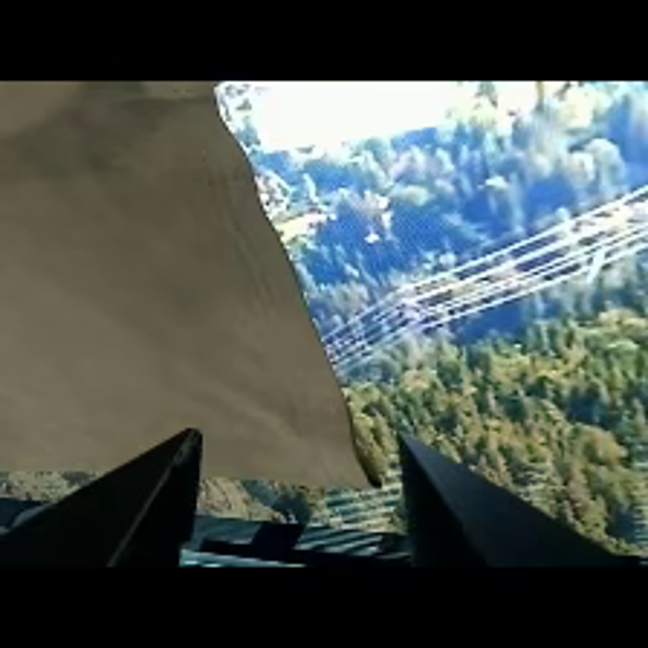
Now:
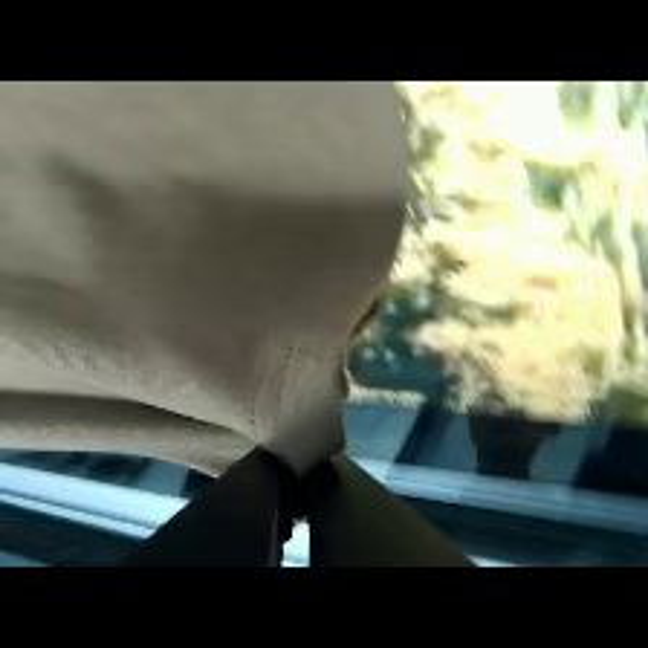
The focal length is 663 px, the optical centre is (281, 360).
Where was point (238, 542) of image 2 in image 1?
on the gripper
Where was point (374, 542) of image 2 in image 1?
on the gripper
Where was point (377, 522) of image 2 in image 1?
on the gripper
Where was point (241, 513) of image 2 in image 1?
on the gripper
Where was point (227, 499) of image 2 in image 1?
on the gripper
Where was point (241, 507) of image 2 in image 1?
on the gripper
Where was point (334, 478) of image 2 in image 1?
on the gripper
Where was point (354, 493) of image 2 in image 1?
on the gripper
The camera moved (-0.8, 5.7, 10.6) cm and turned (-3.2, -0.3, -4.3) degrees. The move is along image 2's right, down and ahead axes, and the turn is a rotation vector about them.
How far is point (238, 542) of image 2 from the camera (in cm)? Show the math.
In image 1: it moves with the camera, so can't triangulate
Depth ≈ 10.4 cm
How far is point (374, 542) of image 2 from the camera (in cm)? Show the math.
In image 1: it moves with the camera, so can't triangulate
Depth ≈ 10.4 cm
